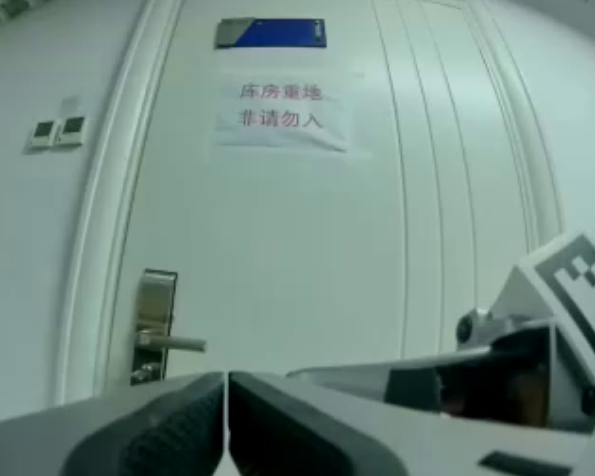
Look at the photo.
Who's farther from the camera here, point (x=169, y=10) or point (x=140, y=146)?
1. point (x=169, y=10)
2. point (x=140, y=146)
1.
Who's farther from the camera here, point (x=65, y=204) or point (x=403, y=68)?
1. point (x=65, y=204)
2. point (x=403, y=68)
2.
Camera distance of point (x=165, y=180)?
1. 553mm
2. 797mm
1.
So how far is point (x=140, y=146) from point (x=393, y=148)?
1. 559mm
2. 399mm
1.
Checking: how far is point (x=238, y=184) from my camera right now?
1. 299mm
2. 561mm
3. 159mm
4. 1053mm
2.
